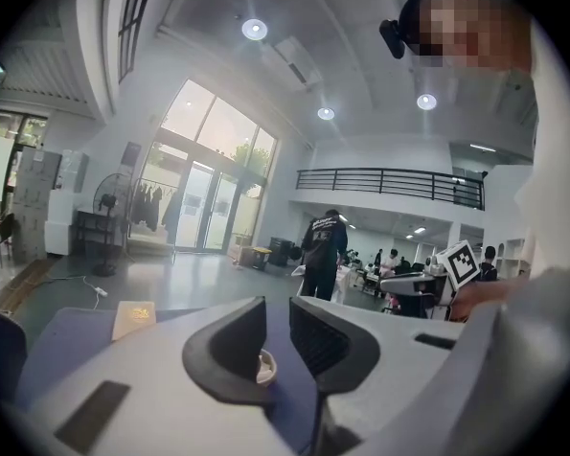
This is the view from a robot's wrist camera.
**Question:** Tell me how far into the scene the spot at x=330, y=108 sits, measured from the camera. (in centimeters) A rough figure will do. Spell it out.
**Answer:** three hundred sixty-two centimetres

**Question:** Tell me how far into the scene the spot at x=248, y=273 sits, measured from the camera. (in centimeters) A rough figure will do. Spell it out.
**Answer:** three hundred twenty-six centimetres

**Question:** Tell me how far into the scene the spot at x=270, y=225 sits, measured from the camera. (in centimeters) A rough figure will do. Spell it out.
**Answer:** five hundred fourteen centimetres

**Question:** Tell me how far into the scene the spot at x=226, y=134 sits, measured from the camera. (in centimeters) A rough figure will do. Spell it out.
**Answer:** three hundred forty-five centimetres

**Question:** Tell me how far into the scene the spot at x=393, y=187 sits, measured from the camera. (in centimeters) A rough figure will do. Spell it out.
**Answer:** three hundred seventy-four centimetres

